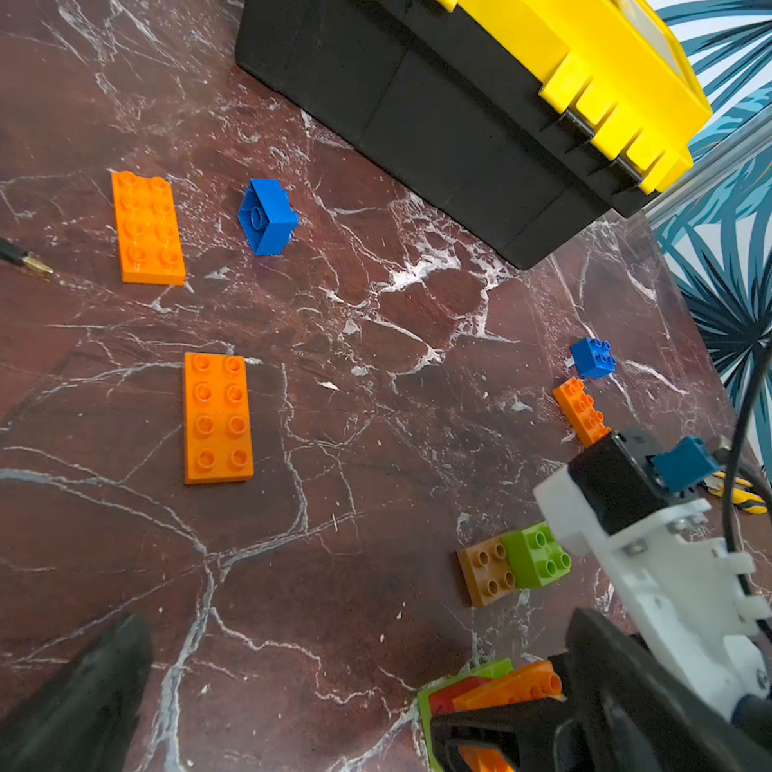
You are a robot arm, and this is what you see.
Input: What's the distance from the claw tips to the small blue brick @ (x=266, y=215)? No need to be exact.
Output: Measured from the fingertips, the small blue brick @ (x=266, y=215) is 24 centimetres away.
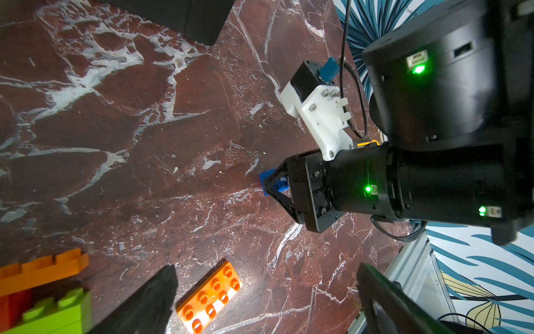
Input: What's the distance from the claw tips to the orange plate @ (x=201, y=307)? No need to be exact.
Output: Measured from the fingertips, the orange plate @ (x=201, y=307) is 14 centimetres away.
